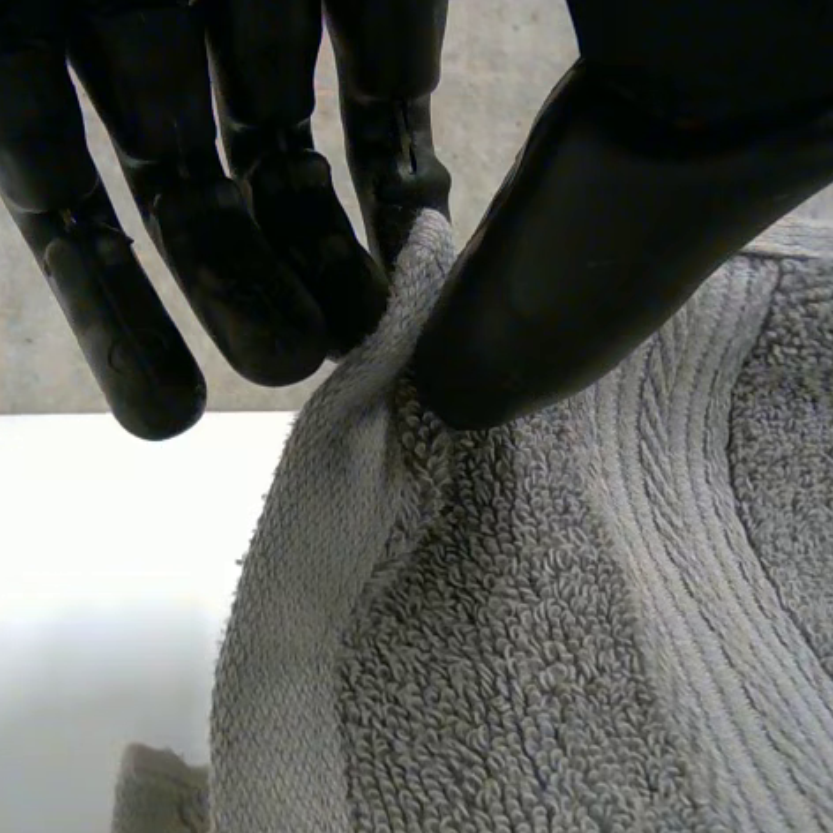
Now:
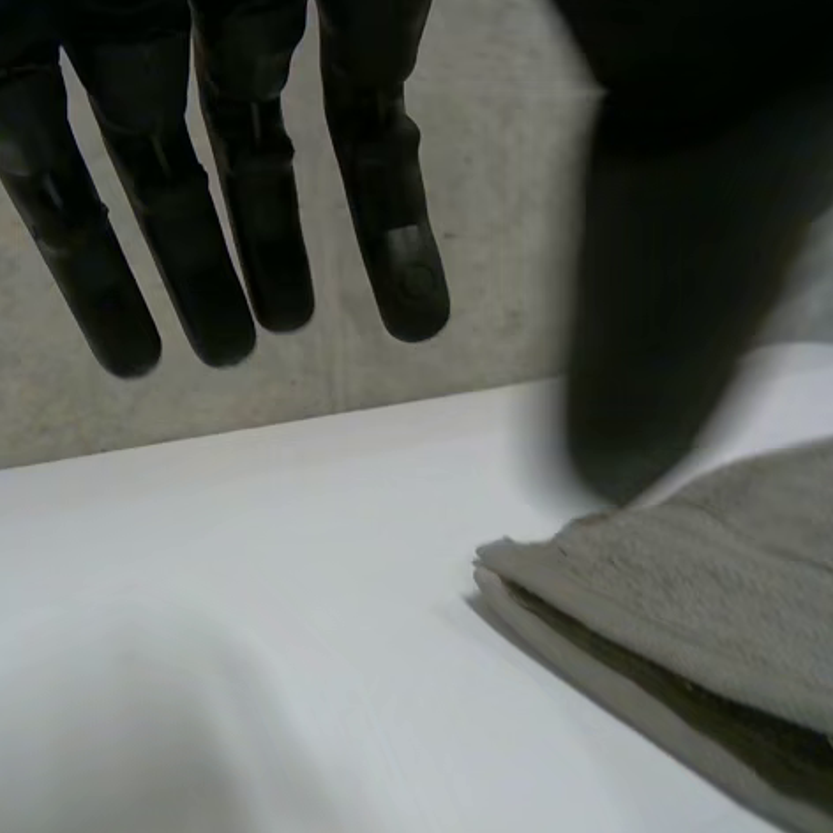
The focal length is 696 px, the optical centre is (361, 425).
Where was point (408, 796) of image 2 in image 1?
out of view
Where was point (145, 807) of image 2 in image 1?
out of view
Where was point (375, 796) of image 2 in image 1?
out of view
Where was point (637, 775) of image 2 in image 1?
out of view
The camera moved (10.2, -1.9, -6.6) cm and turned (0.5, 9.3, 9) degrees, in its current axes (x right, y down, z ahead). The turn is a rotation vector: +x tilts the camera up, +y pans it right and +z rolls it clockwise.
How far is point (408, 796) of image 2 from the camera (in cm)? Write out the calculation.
Match in image 1: out of view, so can't triangulate
Estimated depth ≈ 19.1 cm
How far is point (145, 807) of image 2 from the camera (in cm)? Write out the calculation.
Match in image 1: out of view, so can't triangulate
Estimated depth ≈ 19.6 cm
